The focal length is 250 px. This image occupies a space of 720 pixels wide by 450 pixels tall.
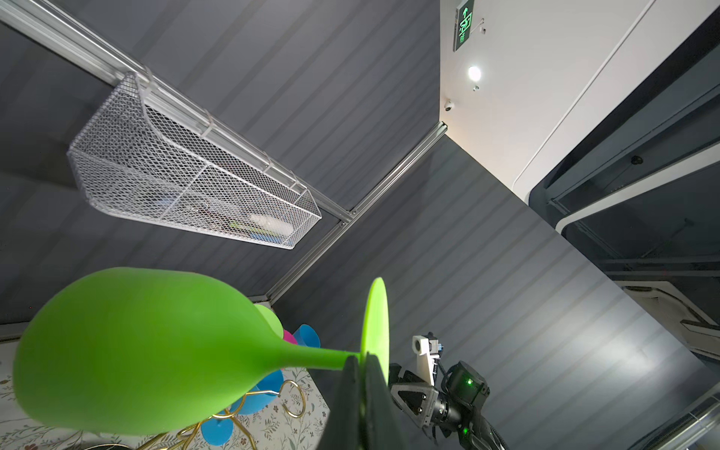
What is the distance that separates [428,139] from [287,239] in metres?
0.66

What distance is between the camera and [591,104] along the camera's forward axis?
1703 mm

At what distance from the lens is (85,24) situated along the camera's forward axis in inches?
10.18

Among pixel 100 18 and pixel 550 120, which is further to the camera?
pixel 550 120

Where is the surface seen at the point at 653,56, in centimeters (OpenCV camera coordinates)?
(150.2, -81.2, 129.0)

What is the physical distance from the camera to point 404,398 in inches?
18.28

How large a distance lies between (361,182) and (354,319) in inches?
18.82

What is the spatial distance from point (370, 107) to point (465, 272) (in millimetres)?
589

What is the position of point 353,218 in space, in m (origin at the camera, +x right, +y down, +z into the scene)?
(-0.029, -0.025, 1.002)

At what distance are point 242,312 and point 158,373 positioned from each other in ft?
0.13

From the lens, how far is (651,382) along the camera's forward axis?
0.68m

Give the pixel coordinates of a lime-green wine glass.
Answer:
[136,351]

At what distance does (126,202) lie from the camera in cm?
28.1

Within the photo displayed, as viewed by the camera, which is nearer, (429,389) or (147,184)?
(147,184)

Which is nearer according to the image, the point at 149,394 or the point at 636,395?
the point at 149,394

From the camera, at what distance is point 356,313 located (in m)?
0.96

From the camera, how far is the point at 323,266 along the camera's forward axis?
1033 millimetres

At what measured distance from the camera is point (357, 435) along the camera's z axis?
0.06m
